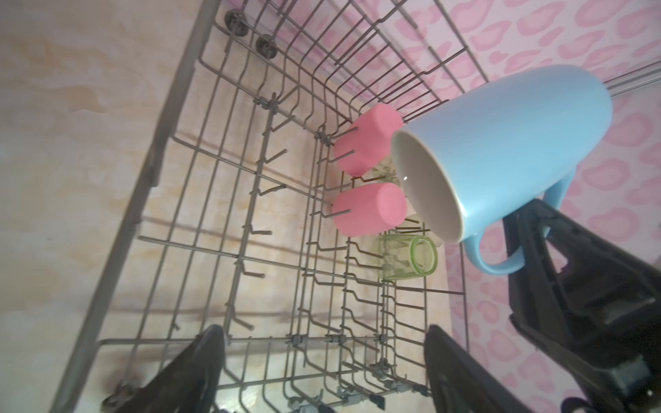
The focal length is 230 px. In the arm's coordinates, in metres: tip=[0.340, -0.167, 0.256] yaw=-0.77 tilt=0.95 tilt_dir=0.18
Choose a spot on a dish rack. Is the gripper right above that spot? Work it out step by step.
Dish rack: pixel (228, 238)
Spot straight below the gripper: (191, 295)
Offset right in the picture ≈ 0.036 m
Offset up in the picture ≈ 0.067 m
Picture right, in the arm's axes = (cos(yaw), sin(yaw)) = (cos(-0.77), sin(-0.77)) = (0.718, -0.696)
Picture up, in the arm's axes = (-sin(yaw), cos(yaw)) = (0.696, 0.718)
Move = offset right × picture right + offset up × picture up = 0.036 × (0.718, -0.696) + 0.067 × (0.696, 0.718) = (0.072, 0.023) m
New position = tip + move = (0.340, -0.167) + (0.072, 0.023) = (0.412, -0.144) m
Distance to move = √(0.072² + 0.023²) = 0.076 m
Lined up (within 0.02 m)? 0.076 ≥ 0.02, so no
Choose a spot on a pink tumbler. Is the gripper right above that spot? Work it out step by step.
Pink tumbler: pixel (377, 124)
Spot straight below the gripper: (191, 295)
Offset right in the picture ≈ 0.178 m
Offset up in the picture ≈ 0.213 m
Picture right, in the arm's axes = (cos(yaw), sin(yaw)) = (cos(-0.77), sin(-0.77)) = (0.718, -0.696)
Picture up, in the arm's axes = (-sin(yaw), cos(yaw)) = (0.696, 0.718)
Move = offset right × picture right + offset up × picture up = 0.178 × (0.718, -0.696) + 0.213 × (0.696, 0.718) = (0.276, 0.029) m
New position = tip + move = (0.340, -0.167) + (0.276, 0.029) = (0.616, -0.138) m
Distance to move = √(0.276² + 0.029²) = 0.278 m
Lined up (within 0.02 m)? 0.278 ≥ 0.02, so no
